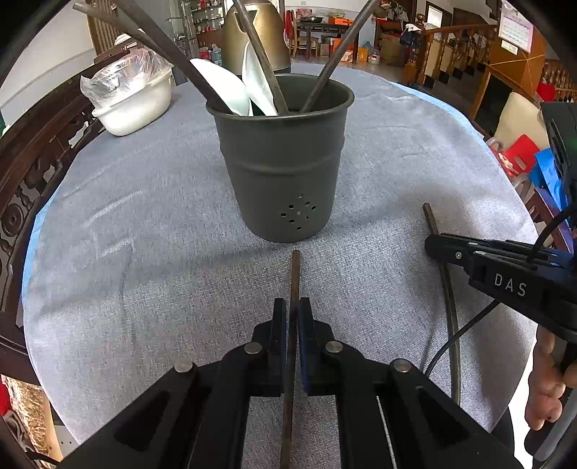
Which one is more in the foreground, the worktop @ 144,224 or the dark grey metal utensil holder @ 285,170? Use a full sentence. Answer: Between the worktop @ 144,224 and the dark grey metal utensil holder @ 285,170, the one that comes first in depth is the dark grey metal utensil holder.
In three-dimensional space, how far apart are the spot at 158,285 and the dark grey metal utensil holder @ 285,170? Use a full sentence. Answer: The segment joining the spot at 158,285 and the dark grey metal utensil holder @ 285,170 has a length of 0.126 meters.
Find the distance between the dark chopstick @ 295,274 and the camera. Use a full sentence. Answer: The distance between the lens and the dark chopstick @ 295,274 is 0.149 meters.
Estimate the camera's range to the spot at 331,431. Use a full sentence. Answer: The camera's distance to the spot at 331,431 comes out to 0.096 meters.
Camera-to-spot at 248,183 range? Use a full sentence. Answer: Measured from the camera, the spot at 248,183 is 0.125 meters away.
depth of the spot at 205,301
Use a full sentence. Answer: In camera coordinates, the spot at 205,301 has a depth of 0.142 meters.
